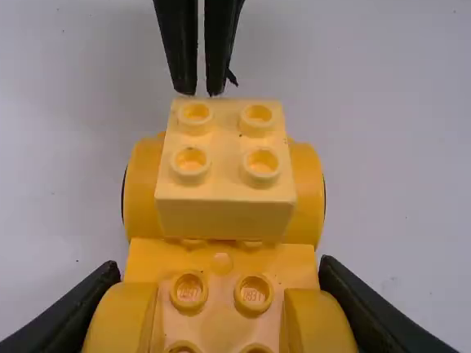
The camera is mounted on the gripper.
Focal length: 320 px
Does the yellow brick located at (224,187) lie closer than 0.086 m to the tips of the claw? Return JSON. -> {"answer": true}
